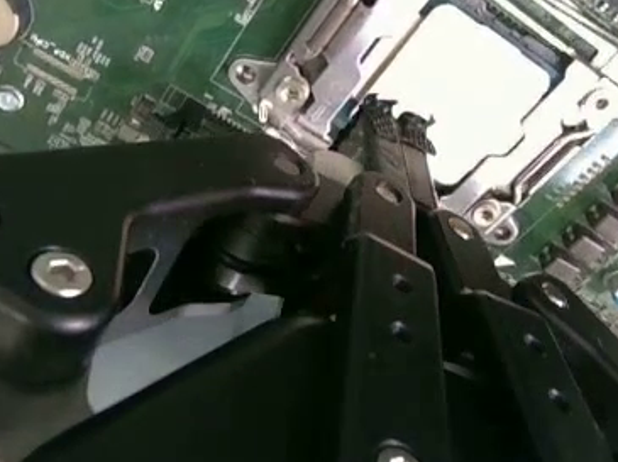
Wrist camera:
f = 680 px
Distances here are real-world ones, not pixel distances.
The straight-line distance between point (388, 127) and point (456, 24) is 36 millimetres.
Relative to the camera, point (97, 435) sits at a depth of 62 millimetres.
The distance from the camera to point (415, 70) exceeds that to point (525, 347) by 79 millimetres.
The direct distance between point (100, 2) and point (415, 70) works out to 84 millimetres.
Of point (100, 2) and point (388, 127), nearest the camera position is point (388, 127).
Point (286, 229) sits 110 millimetres from the camera.
